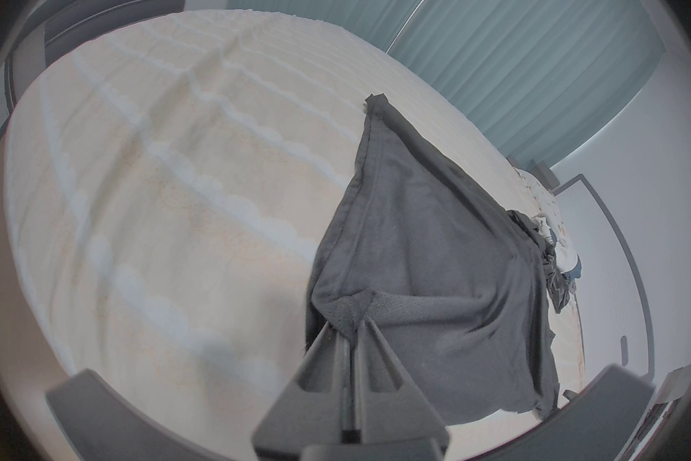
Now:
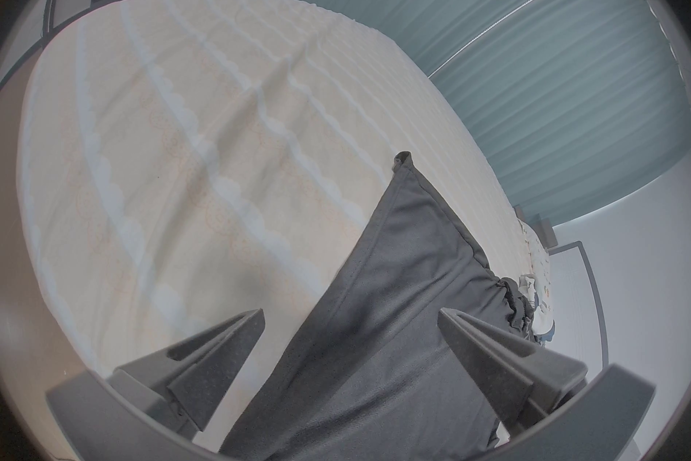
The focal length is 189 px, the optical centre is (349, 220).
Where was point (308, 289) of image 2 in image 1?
[245, 227]
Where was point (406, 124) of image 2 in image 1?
[358, 83]
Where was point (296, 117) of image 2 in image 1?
[230, 87]
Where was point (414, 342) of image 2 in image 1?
[410, 285]
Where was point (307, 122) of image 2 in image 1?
[241, 88]
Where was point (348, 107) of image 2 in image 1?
[287, 73]
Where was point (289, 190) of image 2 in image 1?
[221, 139]
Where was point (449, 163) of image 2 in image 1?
[417, 113]
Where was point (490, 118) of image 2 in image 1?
[457, 76]
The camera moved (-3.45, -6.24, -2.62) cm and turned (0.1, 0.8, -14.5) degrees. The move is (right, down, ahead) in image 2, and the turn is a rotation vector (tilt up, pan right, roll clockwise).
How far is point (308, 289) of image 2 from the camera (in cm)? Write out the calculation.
Same point in image 1: (245, 227)
Lens distortion: too large to triangulate
Depth ≈ 13.2 cm
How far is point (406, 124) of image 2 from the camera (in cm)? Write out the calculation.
Same point in image 1: (358, 83)
Lens distortion: too large to triangulate
Depth ≈ 34.9 cm
